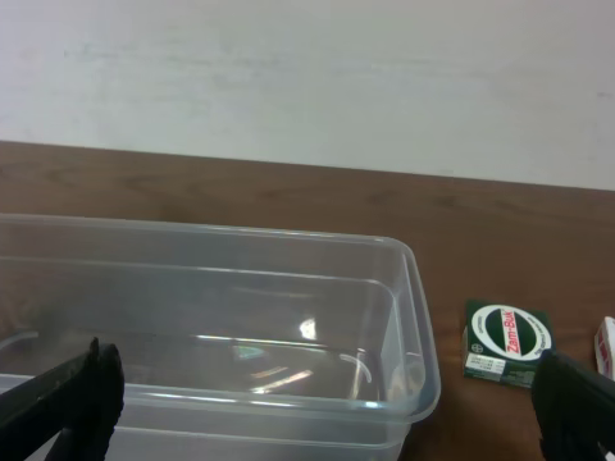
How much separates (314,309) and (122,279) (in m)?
0.137

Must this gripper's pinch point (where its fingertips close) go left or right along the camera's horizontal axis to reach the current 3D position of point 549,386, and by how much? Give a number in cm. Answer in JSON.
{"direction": "right", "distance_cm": 4.8}

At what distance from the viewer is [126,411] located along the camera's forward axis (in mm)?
200

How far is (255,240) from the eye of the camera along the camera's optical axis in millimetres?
273

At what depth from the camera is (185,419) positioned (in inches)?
7.93

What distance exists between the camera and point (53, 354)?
309 millimetres

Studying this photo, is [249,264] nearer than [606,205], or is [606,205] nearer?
[249,264]

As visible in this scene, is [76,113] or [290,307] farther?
[76,113]

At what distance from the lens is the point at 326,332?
0.309 meters

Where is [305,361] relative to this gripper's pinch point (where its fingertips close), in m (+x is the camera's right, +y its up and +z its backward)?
(-0.005, -0.061, -0.209)

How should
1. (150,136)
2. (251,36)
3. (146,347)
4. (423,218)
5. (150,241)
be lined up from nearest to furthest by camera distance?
(150,241)
(146,347)
(423,218)
(251,36)
(150,136)

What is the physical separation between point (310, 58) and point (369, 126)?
0.382 feet

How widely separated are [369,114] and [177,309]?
36.9 centimetres

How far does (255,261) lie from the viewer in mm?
282

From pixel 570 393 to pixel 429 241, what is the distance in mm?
372

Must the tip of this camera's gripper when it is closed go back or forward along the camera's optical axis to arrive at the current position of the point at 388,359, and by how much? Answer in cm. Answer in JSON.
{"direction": "forward", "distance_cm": 17.6}

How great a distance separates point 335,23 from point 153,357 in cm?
42.3

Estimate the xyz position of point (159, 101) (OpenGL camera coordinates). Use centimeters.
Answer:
(-21.1, 18.5, -60.3)

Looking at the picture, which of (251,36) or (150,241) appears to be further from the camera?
(251,36)

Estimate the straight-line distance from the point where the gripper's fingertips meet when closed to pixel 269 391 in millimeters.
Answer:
205

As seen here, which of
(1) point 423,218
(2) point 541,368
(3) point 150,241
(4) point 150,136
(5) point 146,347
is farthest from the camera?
(4) point 150,136

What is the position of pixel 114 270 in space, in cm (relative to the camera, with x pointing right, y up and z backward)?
(-13.4, -2.8, -29.5)

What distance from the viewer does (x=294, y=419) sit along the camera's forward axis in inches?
7.54

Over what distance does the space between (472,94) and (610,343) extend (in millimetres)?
345

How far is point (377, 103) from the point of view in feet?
1.782

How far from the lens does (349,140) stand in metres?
0.577

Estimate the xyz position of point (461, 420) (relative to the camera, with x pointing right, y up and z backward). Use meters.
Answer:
(0.101, -0.124, -0.265)
